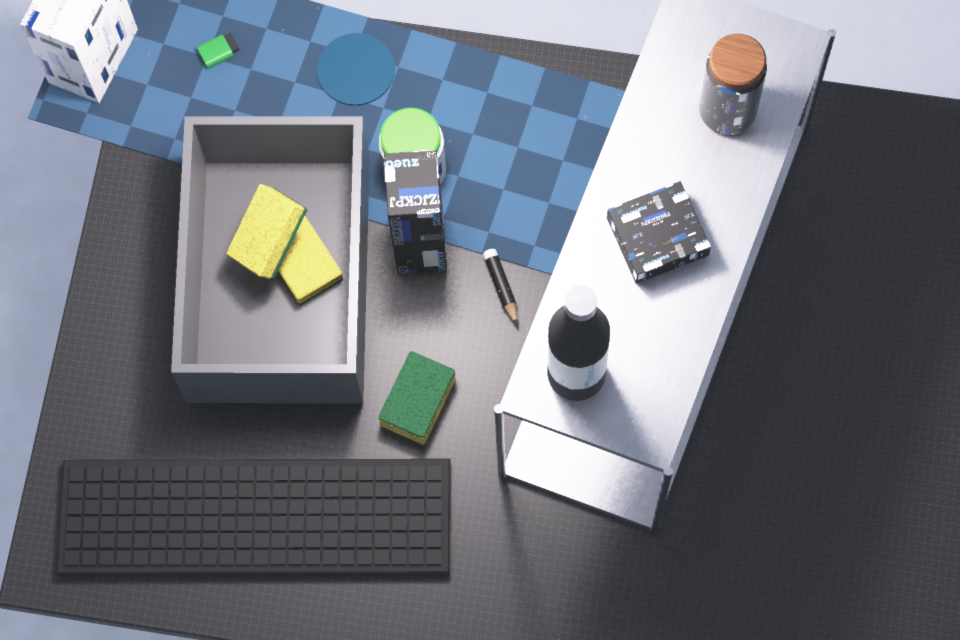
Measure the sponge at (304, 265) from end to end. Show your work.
Physical size ~ 6.7 cm
Endpoints: (291, 244), (322, 292)
Size in pixels = sqrt((322 - 291)**2 + (292 - 244)**2) = 57 px
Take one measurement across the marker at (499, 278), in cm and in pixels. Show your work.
Physical size ~ 9.2 cm
Endpoints: (488, 250), (517, 324)
Size in pixels = sqrt((517 - 488)**2 + (324 - 250)**2) = 79 px
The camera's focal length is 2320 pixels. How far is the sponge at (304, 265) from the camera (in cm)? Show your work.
Distance = focal length * physical size / size in pixels = 2320 * 6.7 / 57 = 272.7 cm
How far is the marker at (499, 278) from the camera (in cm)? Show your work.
Distance = focal length * physical size / size in pixels = 2320 * 9.2 / 79 = 270.2 cm
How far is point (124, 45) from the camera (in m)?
2.75
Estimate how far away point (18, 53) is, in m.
3.43
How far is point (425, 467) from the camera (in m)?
2.59
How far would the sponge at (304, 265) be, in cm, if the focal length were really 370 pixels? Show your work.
Distance = focal length * physical size / size in pixels = 370 * 6.7 / 57 = 43.5 cm
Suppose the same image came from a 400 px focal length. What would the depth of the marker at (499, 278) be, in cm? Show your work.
Distance = focal length * physical size / size in pixels = 400 * 9.2 / 79 = 46.6 cm
